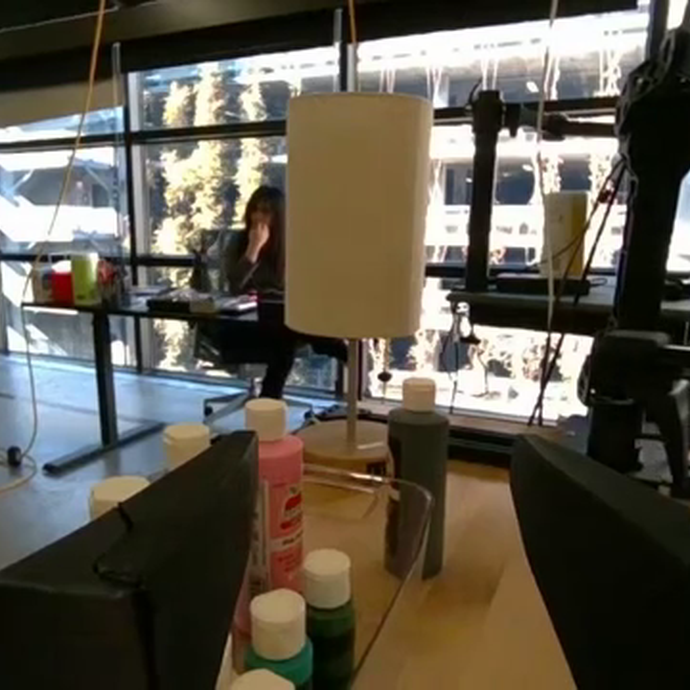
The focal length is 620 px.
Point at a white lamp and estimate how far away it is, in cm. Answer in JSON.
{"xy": [355, 133], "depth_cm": 60.8}
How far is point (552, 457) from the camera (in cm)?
9.3
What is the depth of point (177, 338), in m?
4.08
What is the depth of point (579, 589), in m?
0.08
